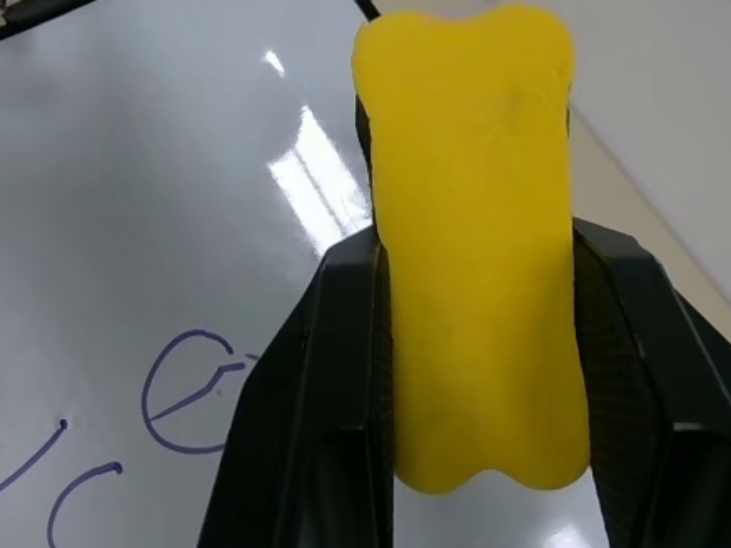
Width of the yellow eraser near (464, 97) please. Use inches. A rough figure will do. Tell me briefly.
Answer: The breadth of the yellow eraser near (464, 97) is about 1 inch.
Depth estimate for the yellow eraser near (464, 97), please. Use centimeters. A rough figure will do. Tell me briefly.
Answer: Seen from the camera, the yellow eraser near (464, 97) lies at a depth of 9 centimeters.
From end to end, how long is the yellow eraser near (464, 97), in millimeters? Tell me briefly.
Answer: The span of the yellow eraser near (464, 97) along its longest direction is 62 millimeters.
